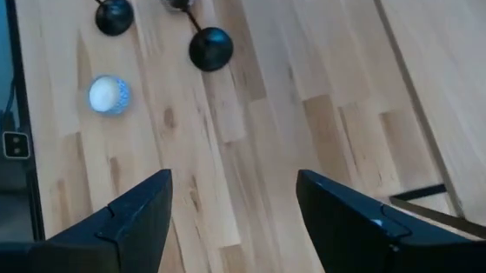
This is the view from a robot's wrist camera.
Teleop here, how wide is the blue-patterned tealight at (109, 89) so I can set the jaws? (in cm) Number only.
6.4
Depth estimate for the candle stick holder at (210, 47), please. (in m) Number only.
0.417
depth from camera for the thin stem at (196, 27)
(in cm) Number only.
44.3
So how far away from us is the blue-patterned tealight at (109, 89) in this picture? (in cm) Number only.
43.3
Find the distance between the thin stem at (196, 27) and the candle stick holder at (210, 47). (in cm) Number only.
5.2
